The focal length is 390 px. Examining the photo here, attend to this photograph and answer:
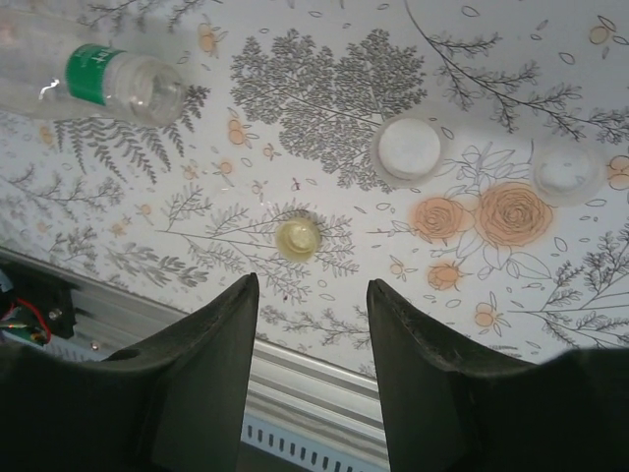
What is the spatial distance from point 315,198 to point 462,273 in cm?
10.5

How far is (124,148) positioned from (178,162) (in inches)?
1.99

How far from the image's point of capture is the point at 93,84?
8.69 inches

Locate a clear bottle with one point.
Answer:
(99, 80)

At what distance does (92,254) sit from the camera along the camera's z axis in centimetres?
35.7

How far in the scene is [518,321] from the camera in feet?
0.789

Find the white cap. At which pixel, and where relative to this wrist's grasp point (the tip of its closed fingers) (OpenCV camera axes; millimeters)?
(410, 147), offset (56, -69, 74)

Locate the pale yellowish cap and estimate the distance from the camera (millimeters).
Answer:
(297,239), 267 millimeters

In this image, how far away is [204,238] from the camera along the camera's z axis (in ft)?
0.993

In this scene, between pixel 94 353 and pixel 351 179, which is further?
pixel 94 353

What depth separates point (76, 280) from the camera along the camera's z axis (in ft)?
1.251

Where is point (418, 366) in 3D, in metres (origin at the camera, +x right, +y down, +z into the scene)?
(0.020, 0.025, 0.074)

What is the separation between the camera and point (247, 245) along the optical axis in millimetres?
291

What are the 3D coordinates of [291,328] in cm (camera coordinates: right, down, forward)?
(-2.0, 7.5, 30.6)

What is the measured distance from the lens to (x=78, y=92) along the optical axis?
0.227m

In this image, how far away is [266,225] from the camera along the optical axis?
279mm

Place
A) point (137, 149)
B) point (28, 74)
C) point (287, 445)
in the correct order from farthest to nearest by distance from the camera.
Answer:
point (287, 445) → point (137, 149) → point (28, 74)

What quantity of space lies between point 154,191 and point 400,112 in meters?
0.197

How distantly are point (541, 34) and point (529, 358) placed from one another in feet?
0.620

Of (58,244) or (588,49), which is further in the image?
(58,244)
